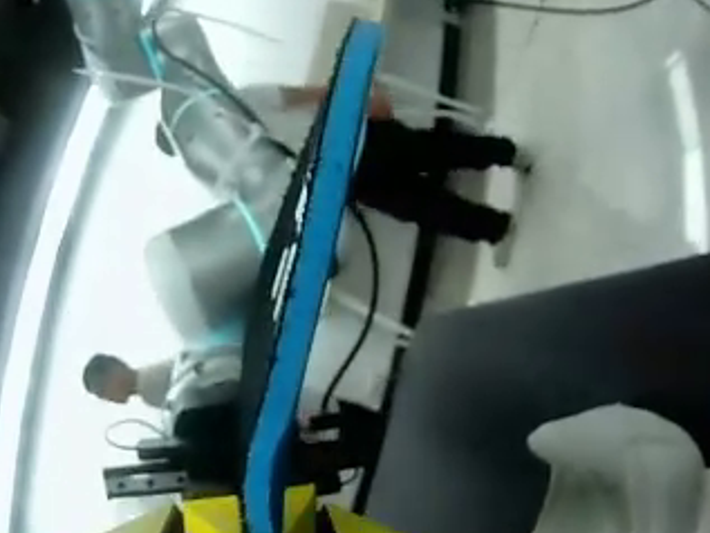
How far into the scene is the point at (x=92, y=435), counting from the camera?
(a) 2.66 metres (b) 1.76 metres
(a)
Can you tell how far the point at (x=7, y=7) is from the camera?
(a) 9.37 metres (b) 2.32 metres (c) 4.67 metres
(b)
In terms of distance to the camera, which is greater: the point at (x=565, y=50) or the point at (x=502, y=101)?
(a) the point at (x=502, y=101) (b) the point at (x=565, y=50)
(a)
What is the distance between the camera and the point at (x=211, y=292)?
(a) 0.62 metres (b) 0.35 metres
(b)
What's the camera's distance to the point at (x=522, y=57)?
(a) 4.29 metres (b) 2.40 metres (c) 1.35 metres
(b)
What's the depth of the point at (x=475, y=251) in this frame?
(a) 2.61 metres (b) 4.93 metres (c) 9.31 metres
(a)
